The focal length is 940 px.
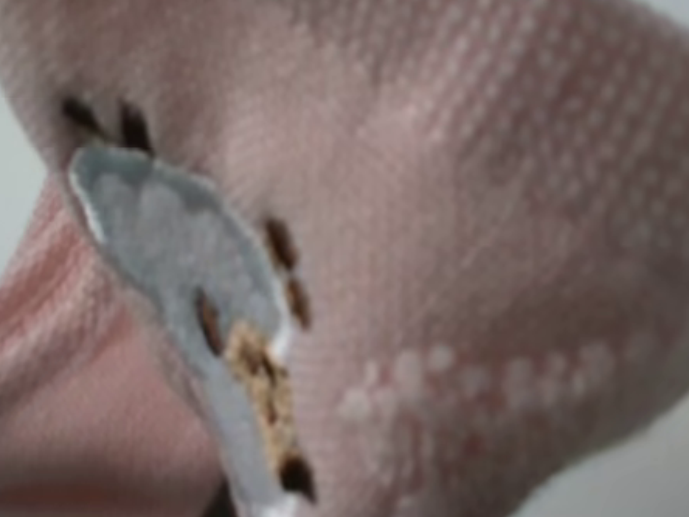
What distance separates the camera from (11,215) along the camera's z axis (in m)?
0.426

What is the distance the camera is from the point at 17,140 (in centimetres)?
43.1

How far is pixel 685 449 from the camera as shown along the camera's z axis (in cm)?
30.4

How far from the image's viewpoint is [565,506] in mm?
316

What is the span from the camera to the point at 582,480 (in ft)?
1.033

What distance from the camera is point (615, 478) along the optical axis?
0.311m

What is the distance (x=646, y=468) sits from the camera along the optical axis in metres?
0.308

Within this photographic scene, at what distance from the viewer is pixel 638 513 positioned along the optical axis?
306mm
